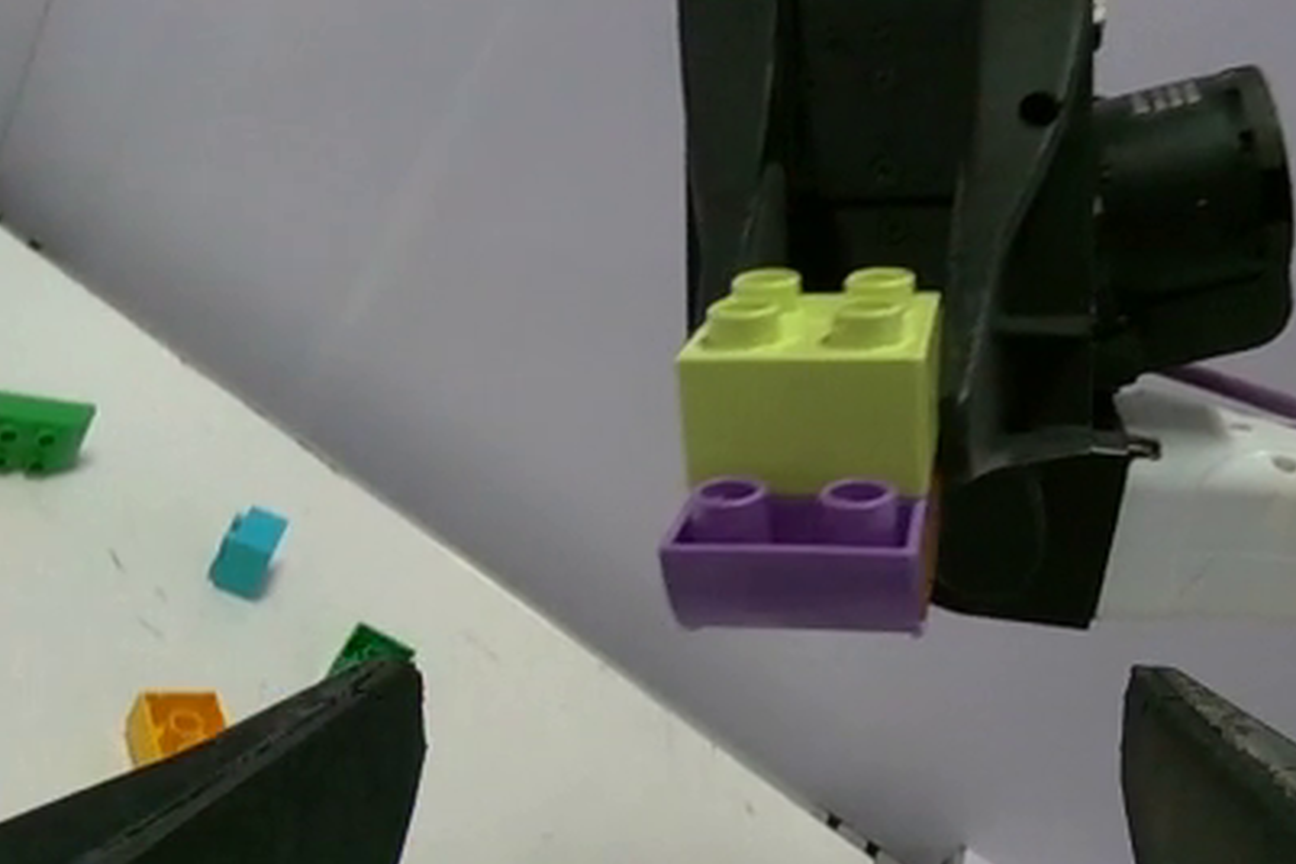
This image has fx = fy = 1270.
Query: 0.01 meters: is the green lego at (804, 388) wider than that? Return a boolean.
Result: True
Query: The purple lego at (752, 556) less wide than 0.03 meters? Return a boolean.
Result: True
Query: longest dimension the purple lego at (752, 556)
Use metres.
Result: 0.032
